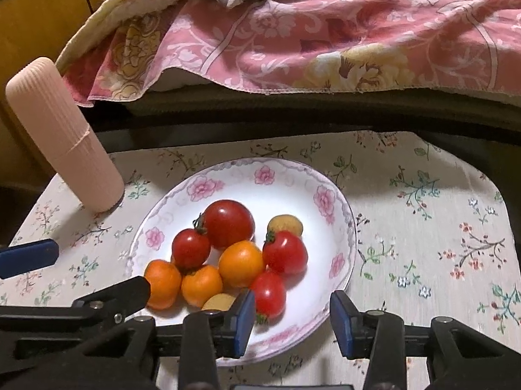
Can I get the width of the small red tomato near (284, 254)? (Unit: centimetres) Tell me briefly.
3.1 centimeters

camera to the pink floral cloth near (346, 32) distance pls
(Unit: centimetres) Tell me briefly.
Depth: 21.6 centimeters.

